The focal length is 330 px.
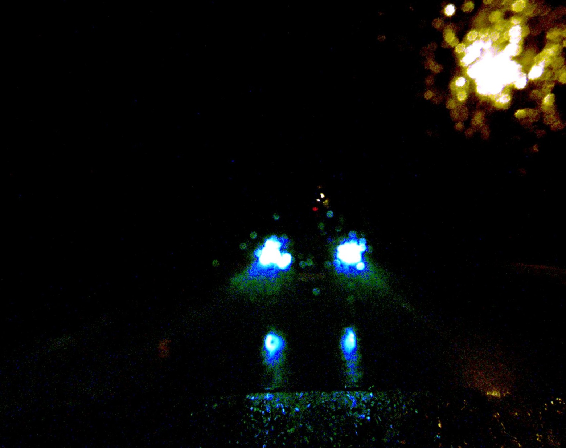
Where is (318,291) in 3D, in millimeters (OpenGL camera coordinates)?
(617, -1196, -5804)

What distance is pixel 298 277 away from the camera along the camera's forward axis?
577 cm

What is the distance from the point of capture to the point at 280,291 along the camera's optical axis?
5742 mm

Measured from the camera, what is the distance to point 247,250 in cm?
1671

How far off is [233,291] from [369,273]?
12.7 feet

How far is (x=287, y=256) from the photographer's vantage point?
19.4 feet

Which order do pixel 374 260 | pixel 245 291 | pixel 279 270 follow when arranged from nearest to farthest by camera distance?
1. pixel 279 270
2. pixel 245 291
3. pixel 374 260

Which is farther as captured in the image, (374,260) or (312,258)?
(374,260)

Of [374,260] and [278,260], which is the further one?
[374,260]

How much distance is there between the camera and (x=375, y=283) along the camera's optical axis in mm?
7826

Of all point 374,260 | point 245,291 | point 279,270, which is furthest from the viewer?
point 374,260

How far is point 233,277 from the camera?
9093 millimetres

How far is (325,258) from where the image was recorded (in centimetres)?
581

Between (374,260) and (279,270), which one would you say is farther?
(374,260)

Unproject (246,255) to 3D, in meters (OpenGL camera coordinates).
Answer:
(-1.55, -1.36, -14.33)

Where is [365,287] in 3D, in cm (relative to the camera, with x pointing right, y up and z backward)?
(187, -145, -738)

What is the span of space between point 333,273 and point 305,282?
52cm

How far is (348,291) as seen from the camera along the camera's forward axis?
5871mm

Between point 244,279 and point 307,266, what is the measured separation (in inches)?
148

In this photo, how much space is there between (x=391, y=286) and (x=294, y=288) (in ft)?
9.37

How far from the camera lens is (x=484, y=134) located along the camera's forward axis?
47.1ft

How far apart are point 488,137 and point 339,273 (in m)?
12.3

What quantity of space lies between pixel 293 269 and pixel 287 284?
282 mm
